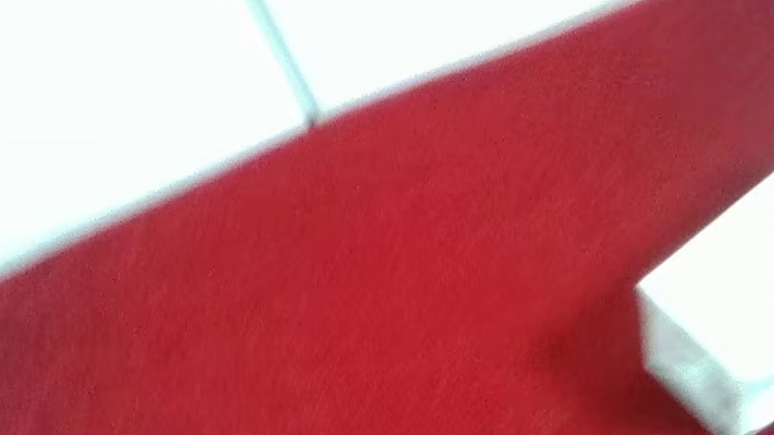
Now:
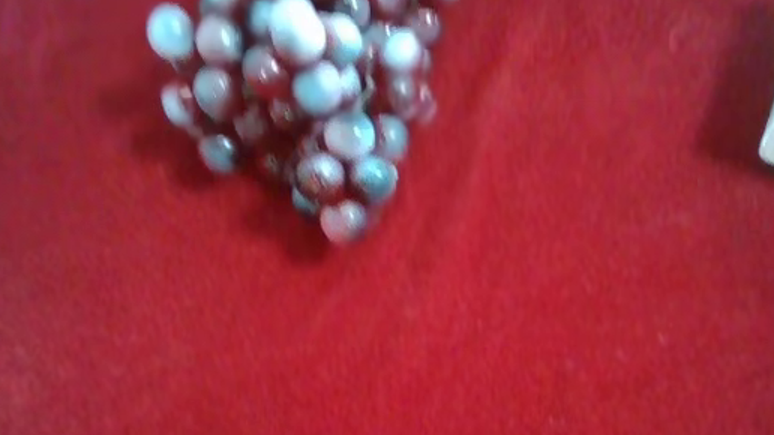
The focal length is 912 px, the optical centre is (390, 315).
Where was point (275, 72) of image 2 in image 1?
out of view
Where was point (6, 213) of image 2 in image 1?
out of view
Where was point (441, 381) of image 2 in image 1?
out of view
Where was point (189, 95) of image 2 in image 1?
out of view
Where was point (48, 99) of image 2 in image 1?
out of view
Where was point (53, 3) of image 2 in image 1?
out of view
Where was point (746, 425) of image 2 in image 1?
out of view
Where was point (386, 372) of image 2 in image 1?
out of view
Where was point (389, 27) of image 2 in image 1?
out of view
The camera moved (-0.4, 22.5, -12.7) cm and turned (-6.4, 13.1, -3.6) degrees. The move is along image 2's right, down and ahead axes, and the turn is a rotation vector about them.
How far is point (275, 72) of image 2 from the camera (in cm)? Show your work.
Same point in image 1: out of view, so can't triangulate
Depth: about 32.9 cm
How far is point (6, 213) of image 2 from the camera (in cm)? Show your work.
Same point in image 1: out of view, so can't triangulate
Depth: about 38.6 cm
